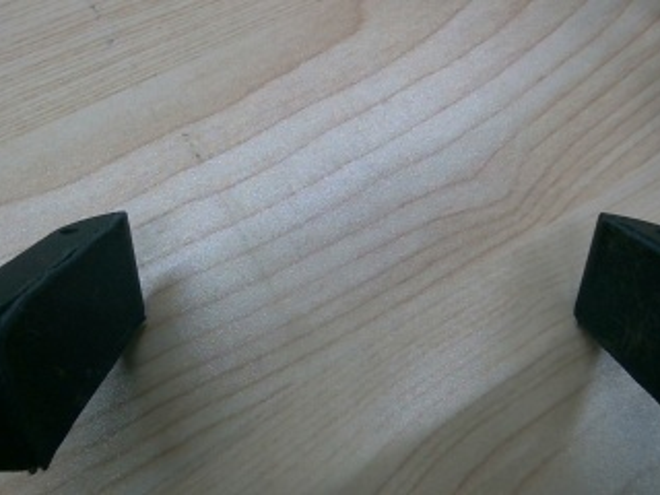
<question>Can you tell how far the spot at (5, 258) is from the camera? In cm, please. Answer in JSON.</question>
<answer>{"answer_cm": 10.2}</answer>
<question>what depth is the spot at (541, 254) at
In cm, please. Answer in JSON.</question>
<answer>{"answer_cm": 10.9}</answer>
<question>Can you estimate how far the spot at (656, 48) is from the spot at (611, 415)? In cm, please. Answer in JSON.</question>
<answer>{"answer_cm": 11.0}</answer>
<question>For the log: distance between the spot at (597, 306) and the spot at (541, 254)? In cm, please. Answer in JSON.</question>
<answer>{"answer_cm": 2.5}</answer>
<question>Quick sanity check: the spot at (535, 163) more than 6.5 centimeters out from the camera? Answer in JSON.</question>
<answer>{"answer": true}</answer>
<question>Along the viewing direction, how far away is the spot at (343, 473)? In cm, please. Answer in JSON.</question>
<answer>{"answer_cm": 9.1}</answer>
